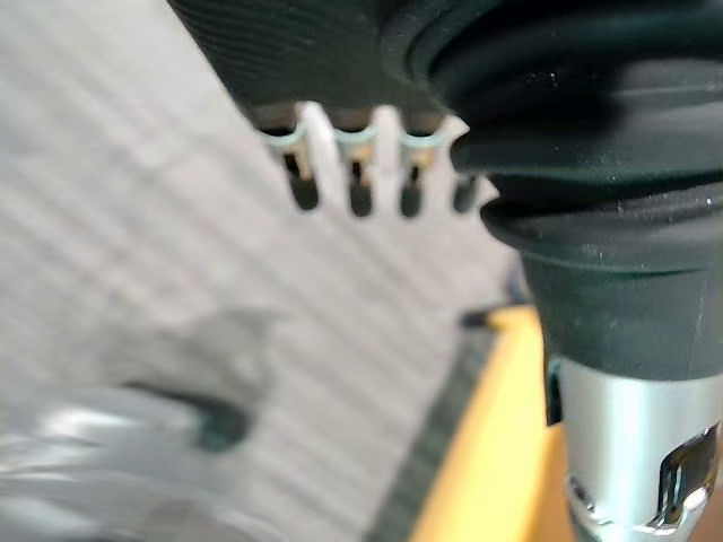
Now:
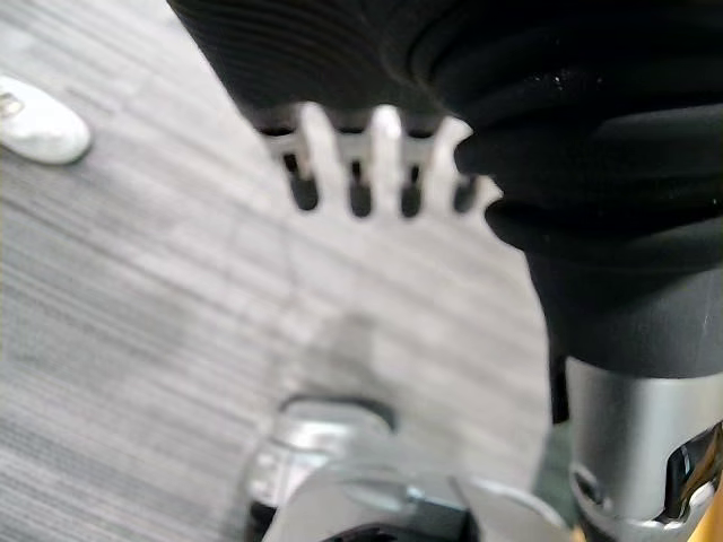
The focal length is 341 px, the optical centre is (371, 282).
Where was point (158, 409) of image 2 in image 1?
out of view
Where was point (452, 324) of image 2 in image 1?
[337, 341]
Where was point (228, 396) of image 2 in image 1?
[49, 370]
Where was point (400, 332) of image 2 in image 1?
[281, 338]
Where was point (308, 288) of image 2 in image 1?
[191, 269]
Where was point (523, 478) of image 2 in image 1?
[366, 505]
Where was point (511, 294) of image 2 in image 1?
[399, 325]
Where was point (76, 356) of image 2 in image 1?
out of view
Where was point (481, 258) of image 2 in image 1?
[381, 284]
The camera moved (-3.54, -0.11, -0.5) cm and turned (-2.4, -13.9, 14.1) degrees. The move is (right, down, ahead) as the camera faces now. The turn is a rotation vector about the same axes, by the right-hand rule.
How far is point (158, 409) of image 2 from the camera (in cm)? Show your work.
In image 1: out of view, so can't triangulate
Depth ≈ 48.9 cm
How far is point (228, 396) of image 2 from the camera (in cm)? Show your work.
In image 1: (49, 370)
Lens distortion: small
With the camera's turn undone = (49, 370) rotated by (2.4, 13.9, -14.1) degrees = (203, 396)
Disparity in x = 203 - 228 = -25 px
Pixels from centre = 203 - 371 = -168 px
Depth = (focal length · move right - pixels from centre · move ahead) / disparity = (341 · (-3.54) - (-168) · (-0.5)) / (-25) = (-1207.14 - 84) / (-25) = -1291.14 / (-25) = 51.6 cm
